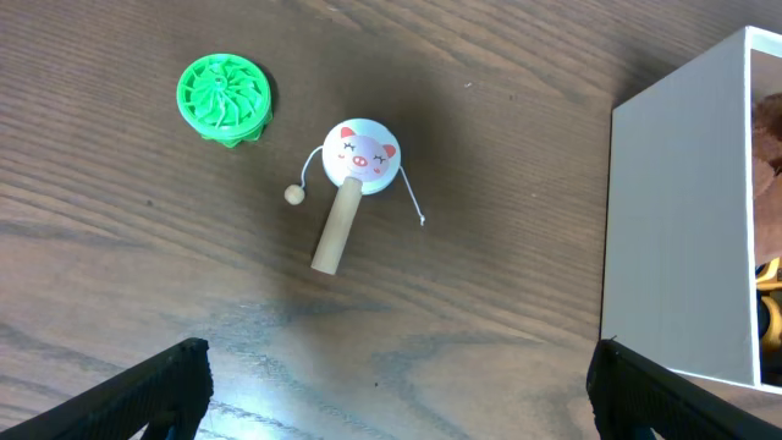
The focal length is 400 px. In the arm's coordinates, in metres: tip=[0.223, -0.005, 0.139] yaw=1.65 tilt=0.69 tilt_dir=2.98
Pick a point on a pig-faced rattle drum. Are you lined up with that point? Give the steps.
Pig-faced rattle drum: at (362, 157)
Where the gripper would land if it went straight down: (341, 327)
Error right in the picture ~ 0.007 m
Error up in the picture ~ 0.105 m
Picture right, in the arm's axes = (cos(yaw), sin(yaw)) = (cos(1.65), sin(1.65)) = (-0.079, 0.997)
Picture up, in the arm's axes = (-sin(yaw), cos(yaw)) = (-0.997, -0.079)
Move = error right * picture right + error up * picture up = 0.007 * (-0.079, 0.997) + 0.105 * (-0.997, -0.079) = (-0.105, -0.001) m
Goal = tip + move = (0.223, -0.005) + (-0.105, -0.001) = (0.118, -0.006) m
Length of the move = sqrt((-0.105)**2 + (-0.001)**2) = 0.105 m
Lined up (within 0.02 m)? 0.105 >= 0.02, so no
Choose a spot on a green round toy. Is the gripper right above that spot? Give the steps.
Green round toy: at (224, 92)
Where the gripper would land if it went straight down: (341, 327)
Error right in the picture ~ -0.075 m
Error up in the picture ~ 0.131 m
Picture right, in the arm's axes = (cos(yaw), sin(yaw)) = (cos(1.65), sin(1.65)) = (-0.079, 0.997)
Picture up, in the arm's axes = (-sin(yaw), cos(yaw)) = (-0.997, -0.079)
Move = error right * picture right + error up * picture up = -0.075 * (-0.079, 0.997) + 0.131 * (-0.997, -0.079) = (-0.125, -0.085) m
Goal = tip + move = (0.223, -0.005) + (-0.125, -0.085) = (0.098, -0.090) m
Length of the move = sqrt((-0.125)**2 + (-0.085)**2) = 0.151 m
Lined up (within 0.02 m)? 0.151 >= 0.02, so no
